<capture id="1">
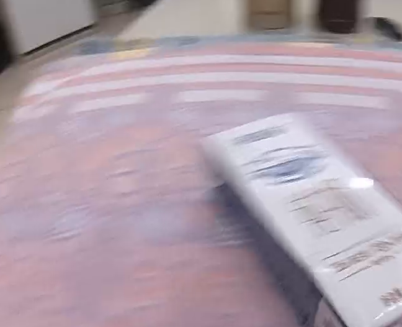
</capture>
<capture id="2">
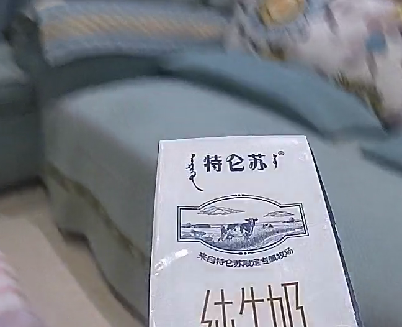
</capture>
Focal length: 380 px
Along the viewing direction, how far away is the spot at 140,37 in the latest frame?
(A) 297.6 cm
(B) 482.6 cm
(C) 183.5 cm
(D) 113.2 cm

D

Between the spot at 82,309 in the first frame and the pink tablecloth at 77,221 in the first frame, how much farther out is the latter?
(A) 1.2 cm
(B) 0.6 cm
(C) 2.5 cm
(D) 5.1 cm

D

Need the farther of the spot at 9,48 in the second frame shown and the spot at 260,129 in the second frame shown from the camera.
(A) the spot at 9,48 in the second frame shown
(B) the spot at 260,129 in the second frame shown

A

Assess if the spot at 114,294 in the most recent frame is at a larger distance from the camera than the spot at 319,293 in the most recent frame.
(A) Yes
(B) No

A

